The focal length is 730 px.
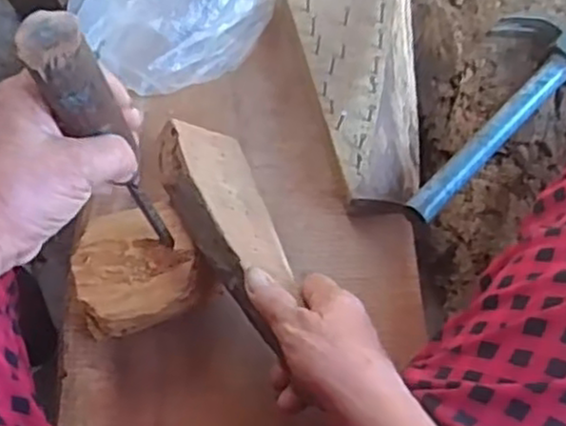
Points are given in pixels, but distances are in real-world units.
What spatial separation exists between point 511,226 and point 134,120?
1.055 ft

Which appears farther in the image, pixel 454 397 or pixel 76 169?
pixel 454 397

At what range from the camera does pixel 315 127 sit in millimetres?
641

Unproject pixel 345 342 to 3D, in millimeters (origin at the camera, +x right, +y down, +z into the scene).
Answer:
(35, 73, 412)

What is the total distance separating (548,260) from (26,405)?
347 mm

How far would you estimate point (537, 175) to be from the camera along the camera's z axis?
58.9 centimetres

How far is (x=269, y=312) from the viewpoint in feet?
1.46

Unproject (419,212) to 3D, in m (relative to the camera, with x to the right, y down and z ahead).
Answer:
(0.098, -0.001, 0.530)

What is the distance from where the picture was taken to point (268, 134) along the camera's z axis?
638 mm

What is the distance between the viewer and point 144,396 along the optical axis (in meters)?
0.55

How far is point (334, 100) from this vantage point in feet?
1.99

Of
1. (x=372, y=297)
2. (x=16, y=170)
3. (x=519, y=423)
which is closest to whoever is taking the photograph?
(x=16, y=170)

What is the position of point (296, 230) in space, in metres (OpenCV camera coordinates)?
(0.011, 0.014, 0.597)

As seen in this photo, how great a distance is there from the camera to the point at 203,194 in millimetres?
515

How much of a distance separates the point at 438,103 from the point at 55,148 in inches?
16.08

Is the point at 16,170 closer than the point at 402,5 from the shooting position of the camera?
Yes

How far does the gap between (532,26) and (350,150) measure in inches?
7.98

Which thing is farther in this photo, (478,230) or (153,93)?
(153,93)

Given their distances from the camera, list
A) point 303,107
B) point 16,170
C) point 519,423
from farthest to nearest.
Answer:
point 303,107
point 519,423
point 16,170

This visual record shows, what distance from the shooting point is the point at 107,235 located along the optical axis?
558 mm

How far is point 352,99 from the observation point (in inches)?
23.72

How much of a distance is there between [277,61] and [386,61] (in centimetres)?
11.1

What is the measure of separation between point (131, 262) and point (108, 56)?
7.77 inches
